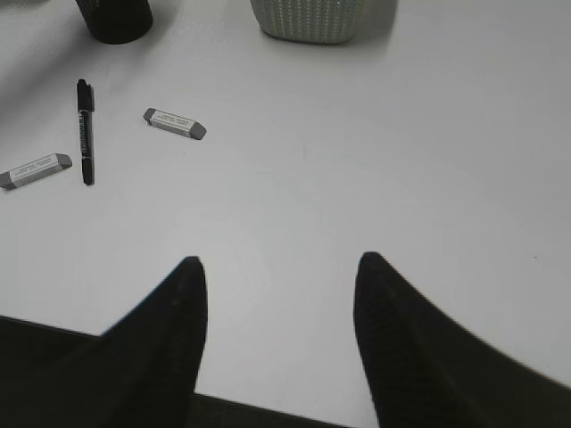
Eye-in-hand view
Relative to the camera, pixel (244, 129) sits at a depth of 456 mm.
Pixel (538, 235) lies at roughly 386 mm from the camera.
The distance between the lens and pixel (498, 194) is 409 mm.
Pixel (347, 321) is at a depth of 349 mm.
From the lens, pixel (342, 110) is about 469 mm away.
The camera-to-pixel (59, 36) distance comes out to 535 mm.
